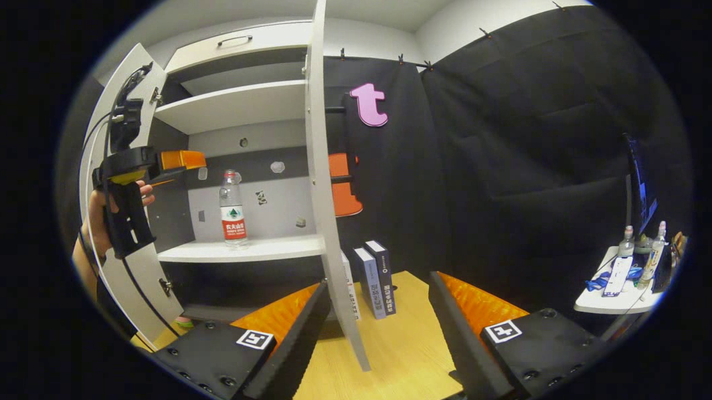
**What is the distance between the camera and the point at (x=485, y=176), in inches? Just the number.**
37.9

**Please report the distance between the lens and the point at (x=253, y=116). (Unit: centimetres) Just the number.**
62.7

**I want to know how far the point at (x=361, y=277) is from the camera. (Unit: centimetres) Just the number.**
76.4

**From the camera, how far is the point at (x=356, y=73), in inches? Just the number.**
42.9

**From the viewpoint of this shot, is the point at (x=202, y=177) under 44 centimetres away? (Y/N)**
N

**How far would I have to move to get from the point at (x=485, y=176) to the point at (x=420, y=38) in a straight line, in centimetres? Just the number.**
207.6

